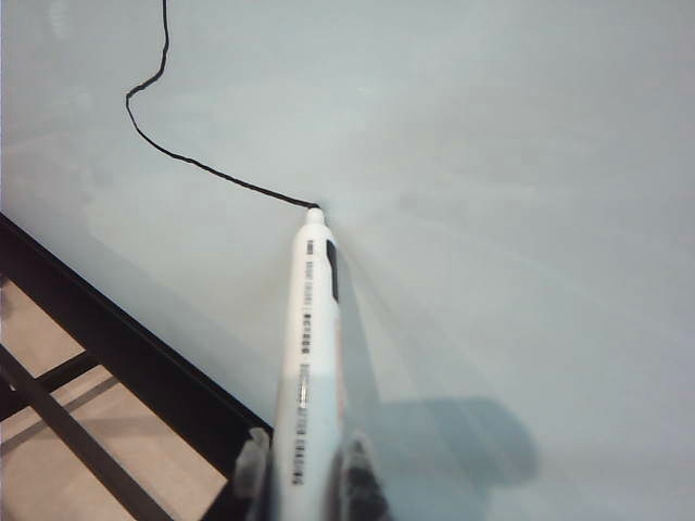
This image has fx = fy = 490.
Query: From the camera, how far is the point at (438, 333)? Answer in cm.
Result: approx. 17.1 centimetres
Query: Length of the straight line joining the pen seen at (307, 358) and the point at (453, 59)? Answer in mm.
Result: approx. 87 millimetres
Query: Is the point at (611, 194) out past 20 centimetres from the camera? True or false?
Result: false
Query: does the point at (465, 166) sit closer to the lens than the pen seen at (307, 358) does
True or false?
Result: false
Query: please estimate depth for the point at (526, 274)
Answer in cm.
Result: approx. 14.2 centimetres
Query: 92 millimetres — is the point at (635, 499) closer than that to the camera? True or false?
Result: false
